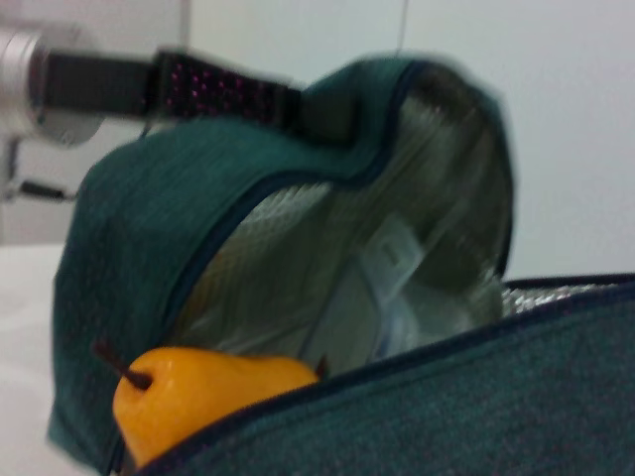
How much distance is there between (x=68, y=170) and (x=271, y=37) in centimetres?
64.2

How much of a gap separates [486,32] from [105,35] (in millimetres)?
971

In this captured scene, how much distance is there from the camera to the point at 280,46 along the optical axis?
34.18 inches

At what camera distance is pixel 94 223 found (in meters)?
0.20

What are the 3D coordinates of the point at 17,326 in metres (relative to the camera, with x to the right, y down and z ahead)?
(-0.258, 0.073, 0.510)

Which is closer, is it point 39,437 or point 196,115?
point 196,115

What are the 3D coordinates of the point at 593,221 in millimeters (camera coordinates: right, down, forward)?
(193, -14, 434)

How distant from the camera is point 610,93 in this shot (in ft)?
1.35

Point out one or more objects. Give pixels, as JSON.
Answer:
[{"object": "bag", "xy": [129, 289]}, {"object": "pear", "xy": [198, 393]}]

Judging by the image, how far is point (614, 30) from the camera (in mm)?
405

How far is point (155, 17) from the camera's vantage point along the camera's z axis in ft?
4.17

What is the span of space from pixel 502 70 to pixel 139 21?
0.98 metres

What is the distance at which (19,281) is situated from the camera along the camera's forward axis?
0.59 meters

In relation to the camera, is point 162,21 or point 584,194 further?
point 162,21

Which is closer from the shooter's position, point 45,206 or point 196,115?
point 196,115

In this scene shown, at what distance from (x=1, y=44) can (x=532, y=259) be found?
39.2 cm

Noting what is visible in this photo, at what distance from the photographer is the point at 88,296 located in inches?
7.87

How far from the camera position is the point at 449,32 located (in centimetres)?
54.7
